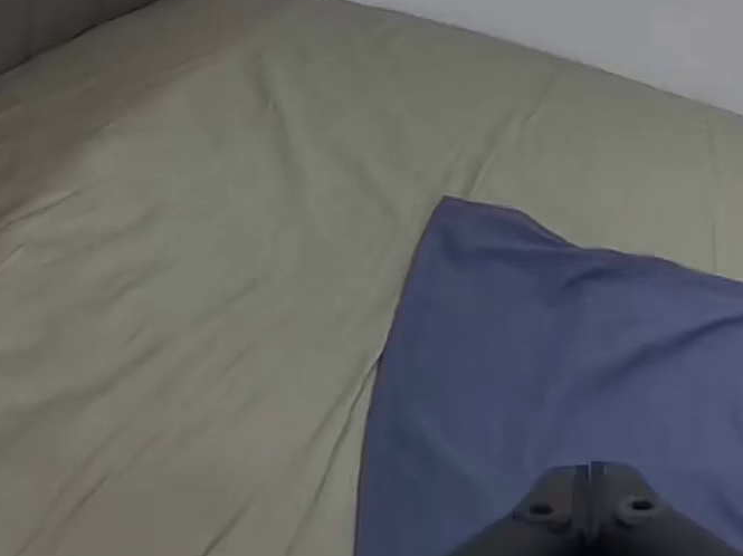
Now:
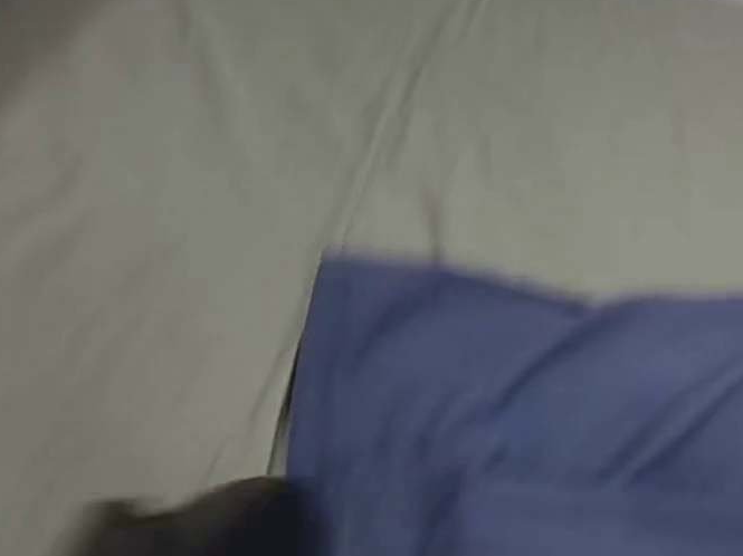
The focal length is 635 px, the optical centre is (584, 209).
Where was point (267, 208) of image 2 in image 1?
[337, 271]
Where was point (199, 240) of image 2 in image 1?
[272, 290]
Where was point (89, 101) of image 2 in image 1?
[173, 151]
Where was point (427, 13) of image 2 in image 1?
[488, 117]
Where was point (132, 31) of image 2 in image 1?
[215, 96]
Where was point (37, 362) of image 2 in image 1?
[107, 372]
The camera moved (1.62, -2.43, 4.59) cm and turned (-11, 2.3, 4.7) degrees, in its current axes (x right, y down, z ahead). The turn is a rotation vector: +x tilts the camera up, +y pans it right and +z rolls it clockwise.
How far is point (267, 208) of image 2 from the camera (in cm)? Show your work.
In image 1: (337, 271)
Lens distortion: too large to triangulate
Depth by eye ≈ 42.7 cm
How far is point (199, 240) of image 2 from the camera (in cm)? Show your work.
In image 1: (272, 290)
Lens distortion: too large to triangulate
Depth by eye ≈ 38.4 cm
